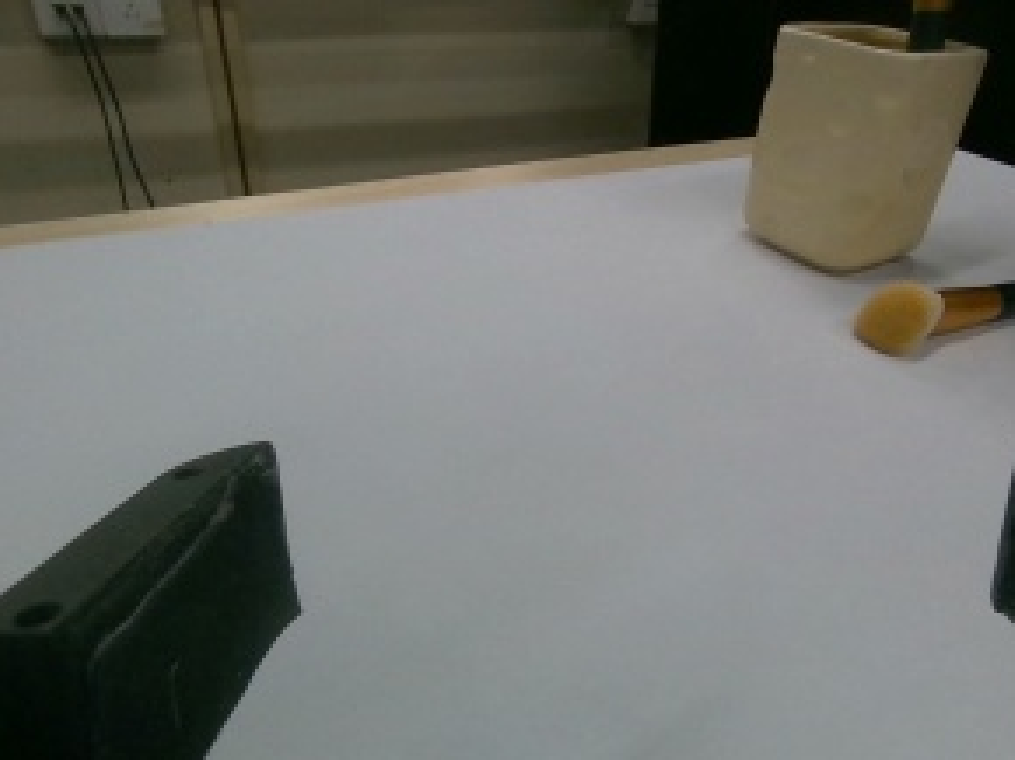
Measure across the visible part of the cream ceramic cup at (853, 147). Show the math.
True size ~ 9.5 cm
Edge pixels: (762, 127), (947, 168)
Size in the image = sqrt((947 - 762)**2 + (168 - 127)**2) = 189 px
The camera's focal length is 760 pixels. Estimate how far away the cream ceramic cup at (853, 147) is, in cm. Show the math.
Depth = focal length * true size / size in the image = 760 * 9.5 / 189 = 38.2 cm
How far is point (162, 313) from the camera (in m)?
0.31
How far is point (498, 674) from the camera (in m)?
0.18
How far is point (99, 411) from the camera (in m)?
0.26
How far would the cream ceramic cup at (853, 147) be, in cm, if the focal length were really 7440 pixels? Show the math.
Depth = focal length * true size / size in the image = 7440 * 9.5 / 189 = 374.0 cm
